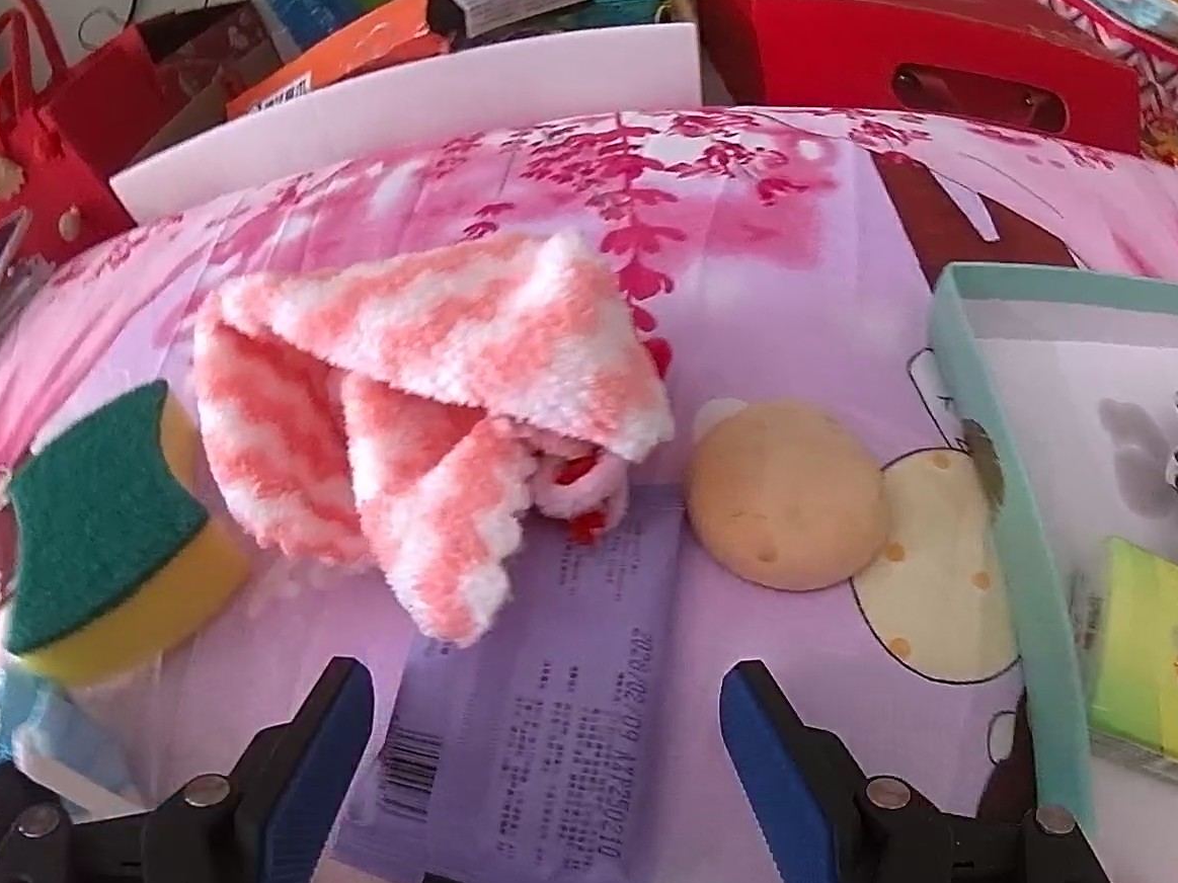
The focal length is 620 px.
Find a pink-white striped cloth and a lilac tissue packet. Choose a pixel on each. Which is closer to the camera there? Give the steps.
Pink-white striped cloth: pixel (386, 415), depth ≈ 13.4 cm
Lilac tissue packet: pixel (504, 786), depth ≈ 10.9 cm
Depths: 10.9 < 13.4
Closer to the camera: lilac tissue packet
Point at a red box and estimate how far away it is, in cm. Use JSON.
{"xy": [802, 26], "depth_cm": 26.9}
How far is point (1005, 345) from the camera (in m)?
0.156
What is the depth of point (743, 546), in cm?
13.3
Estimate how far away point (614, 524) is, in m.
0.133
